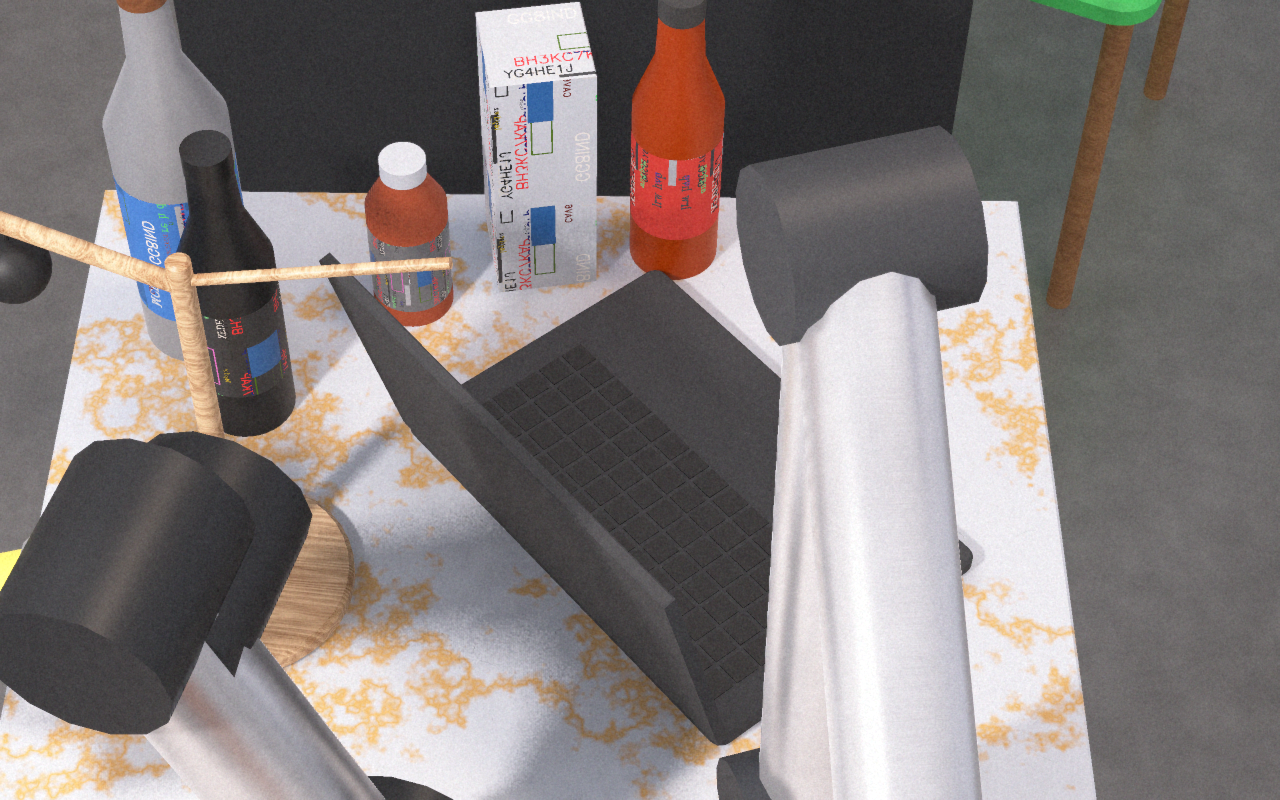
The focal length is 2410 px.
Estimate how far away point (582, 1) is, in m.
1.993
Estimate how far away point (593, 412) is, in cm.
155.2
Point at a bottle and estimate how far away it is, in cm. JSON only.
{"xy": [237, 308], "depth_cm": 145.7}
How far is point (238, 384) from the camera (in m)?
1.511
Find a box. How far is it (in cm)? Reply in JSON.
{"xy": [539, 144], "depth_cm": 153.0}
